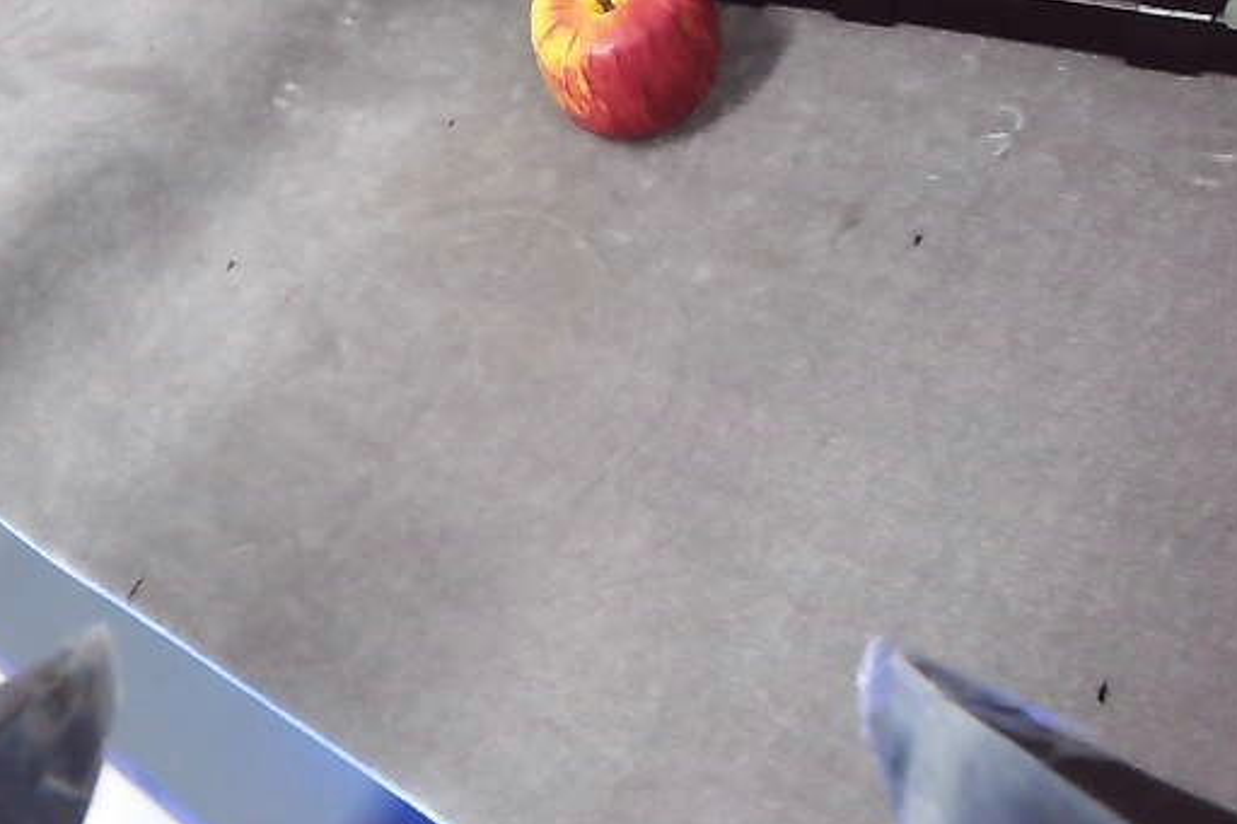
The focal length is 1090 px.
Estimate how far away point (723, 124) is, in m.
0.44
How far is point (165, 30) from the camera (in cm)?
60.9
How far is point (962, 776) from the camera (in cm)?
11.1
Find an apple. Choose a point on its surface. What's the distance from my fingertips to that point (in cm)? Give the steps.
Where the fingertips would meet: at (496, 668), depth ≈ 13.4 cm
Apple: at (626, 20), depth ≈ 39.6 cm
Forward = object depth − fingertip depth = 39.6 − 13.4 = 26.2 cm
Right of the fingertips ≈ 4.7 cm
Down from the fingertips ≈ -18.5 cm
Straight-line distance = √(forward² + right² + down²) = √(26.2² + 4.7² + (-18.5)²) = 32.4 cm
